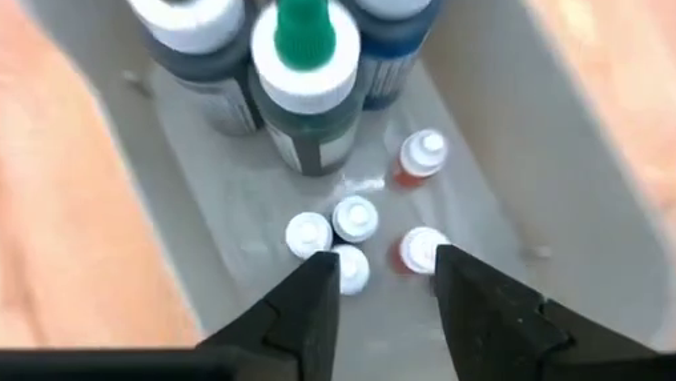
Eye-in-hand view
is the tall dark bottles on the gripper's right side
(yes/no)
No

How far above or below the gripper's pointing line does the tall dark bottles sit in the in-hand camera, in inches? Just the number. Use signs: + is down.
-1.8

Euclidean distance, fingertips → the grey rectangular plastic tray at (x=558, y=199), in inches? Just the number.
3.3

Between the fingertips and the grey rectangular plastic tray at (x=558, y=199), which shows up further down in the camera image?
The fingertips

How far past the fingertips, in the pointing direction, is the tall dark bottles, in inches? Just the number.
0.4

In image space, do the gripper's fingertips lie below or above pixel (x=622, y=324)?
Above

